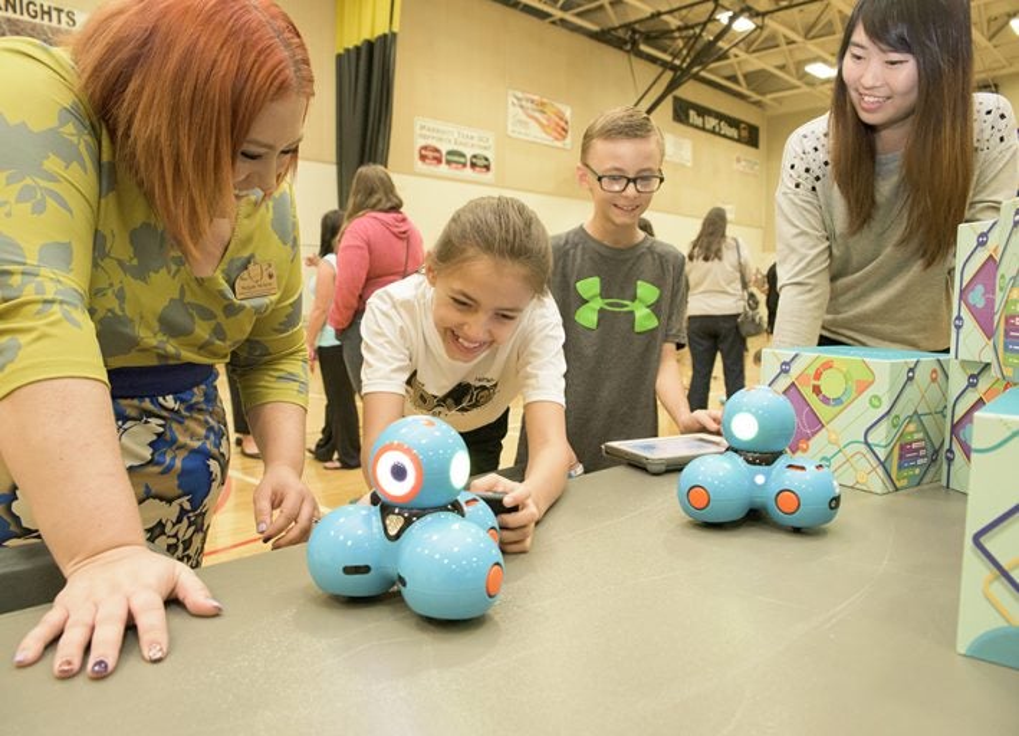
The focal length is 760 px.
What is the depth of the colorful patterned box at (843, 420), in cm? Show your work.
Opposite edges: (760, 382), (948, 382)
True span: about 23.2 cm
Span in the image = 948 - 760 = 188 px
Depth = focal length * true span / span in the image = 760 * 23.2 / 188 = 93.8 cm
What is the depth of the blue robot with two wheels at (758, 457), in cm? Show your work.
Opposite edges: (677, 482), (838, 483)
True span: about 16.4 cm
Span in the image = sqrt((838 - 677)^2 + (483 - 482)^2) = 161 px
Depth = focal length * true span / span in the image = 760 * 16.4 / 161 = 77.4 cm
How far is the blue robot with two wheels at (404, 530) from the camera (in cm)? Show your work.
Opposite edges: (422, 415), (423, 617)
True span: about 15.1 cm
Span in the image = sqrt((423 - 422)^2 + (617 - 415)^2) = 202 px
Depth = focal length * true span / span in the image = 760 * 15.1 / 202 = 56.8 cm
